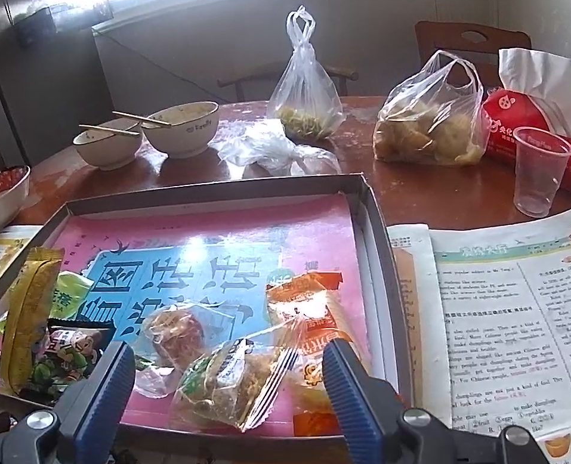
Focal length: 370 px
more distant: point (x=197, y=379) or point (x=144, y=99): Point (x=144, y=99).
nearer to lens (point (x=249, y=18) / point (x=12, y=248)): Point (x=12, y=248).
estimated depth of point (x=193, y=373): 16 cm.
sensor-to-point (x=201, y=452) distance: 16 cm.
viewer distance to point (x=25, y=461): 5 cm.
range point (x=249, y=18) to point (x=193, y=373): 128 cm.
Euclidean point (x=144, y=99)–point (x=12, y=248): 112 cm.
